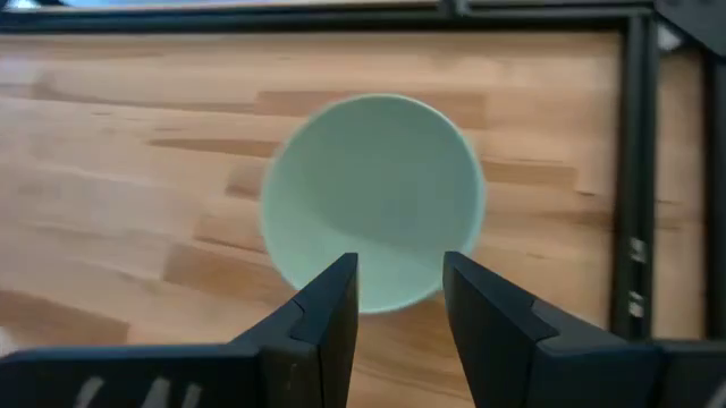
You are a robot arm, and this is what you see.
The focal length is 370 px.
* **depth of pixel (6, 28):** 51 cm.
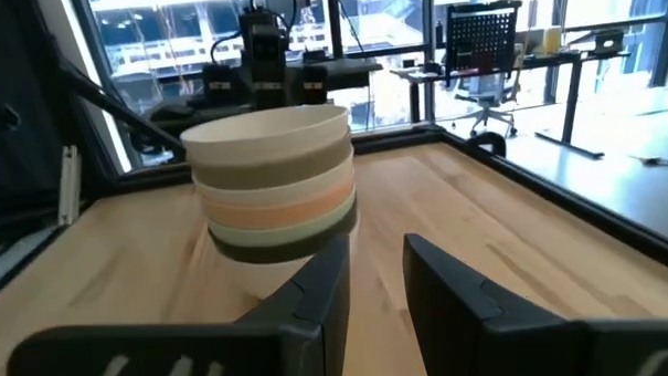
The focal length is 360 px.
* **depth of pixel (626, 258):** 37 cm.
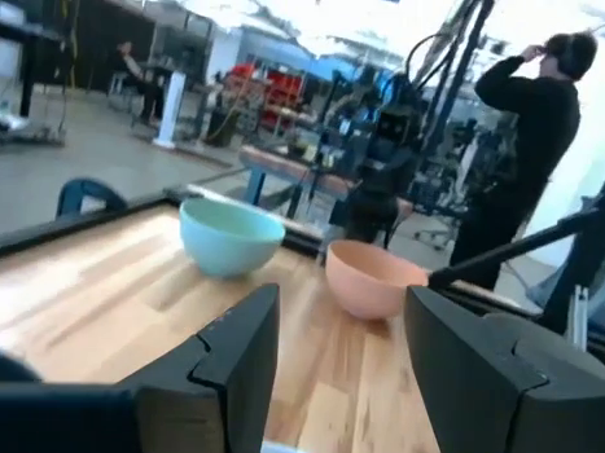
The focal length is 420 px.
* **depth of pixel (20, 52):** 381 cm.
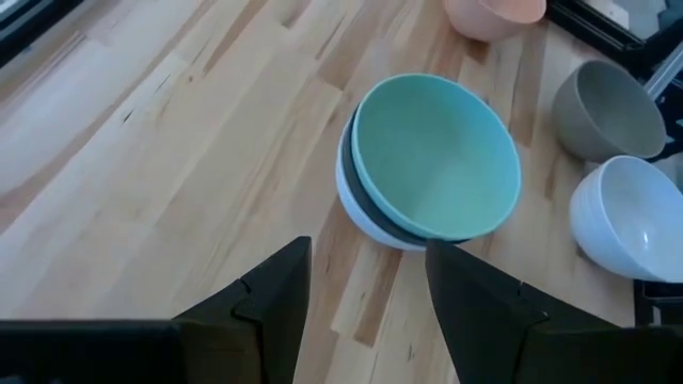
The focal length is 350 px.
* **depth of pixel (187, 97):** 35 cm.
